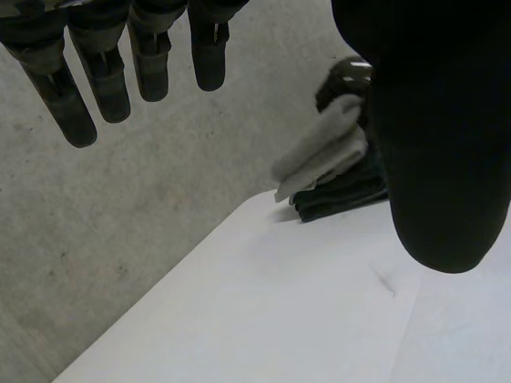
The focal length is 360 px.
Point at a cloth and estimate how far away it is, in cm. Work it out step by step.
Pixel: (333, 146)
Edges: (304, 135), (341, 173)
Size in the image = √((341 - 304)² + (173 - 135)²) = 53 px
True size ≈ 8.7 cm
Distance = focal length · true size / size in the image = 360 · 8.7 / 53 = 59.1 cm
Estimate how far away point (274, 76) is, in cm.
118.9
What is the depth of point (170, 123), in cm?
87.2
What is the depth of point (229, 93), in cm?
103.0
